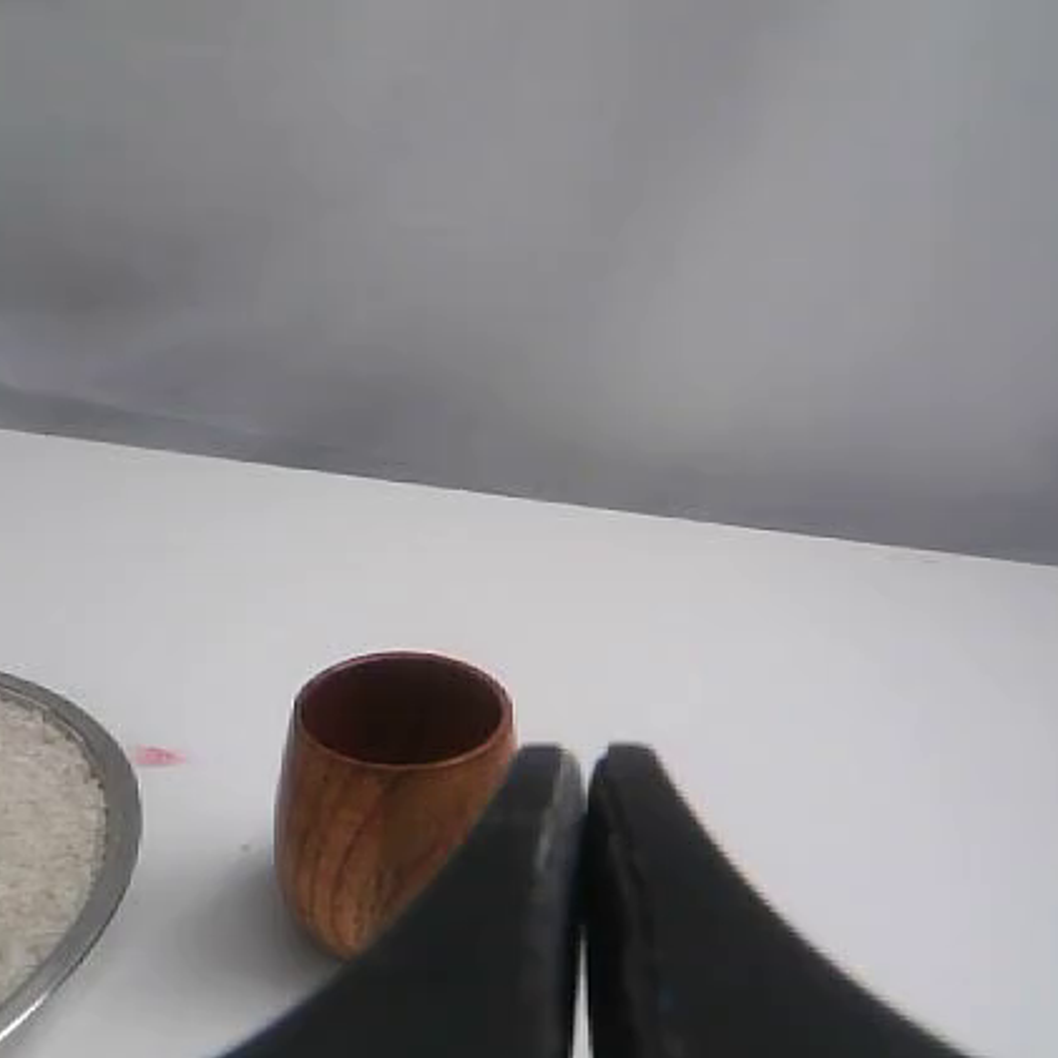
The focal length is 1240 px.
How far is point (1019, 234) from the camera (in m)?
0.757
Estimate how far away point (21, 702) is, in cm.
43.3
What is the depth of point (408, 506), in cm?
70.5
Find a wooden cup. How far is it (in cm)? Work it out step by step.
Location: (403, 742)
Edge pixels: (286, 899), (455, 662)
Size in the image = √((455 - 286)² + (899 - 662)²) = 291 px
True size ≈ 9.0 cm
Depth = focal length · true size / size in the image = 1240 · 9.0 / 291 = 38.4 cm
